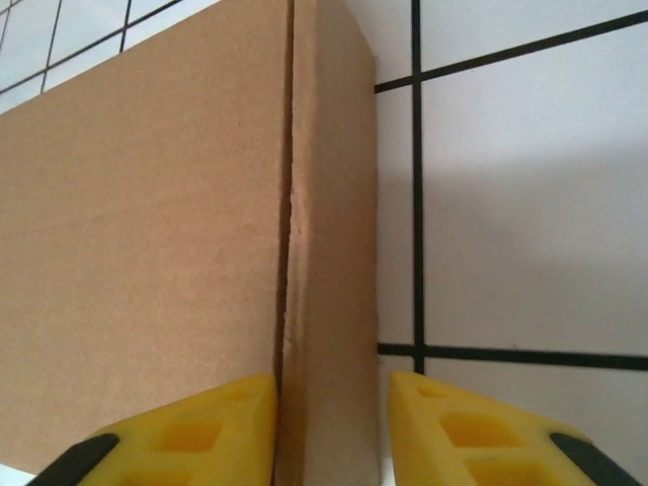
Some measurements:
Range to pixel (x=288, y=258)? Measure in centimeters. about 10.5 centimeters
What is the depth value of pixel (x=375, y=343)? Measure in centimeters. about 13.5 centimeters
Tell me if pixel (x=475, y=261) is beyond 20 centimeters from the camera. nope
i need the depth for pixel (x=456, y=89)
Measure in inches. about 5.6 inches
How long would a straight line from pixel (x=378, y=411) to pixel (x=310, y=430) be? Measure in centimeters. about 4.3 centimeters
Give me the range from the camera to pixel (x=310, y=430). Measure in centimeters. about 9.4 centimeters
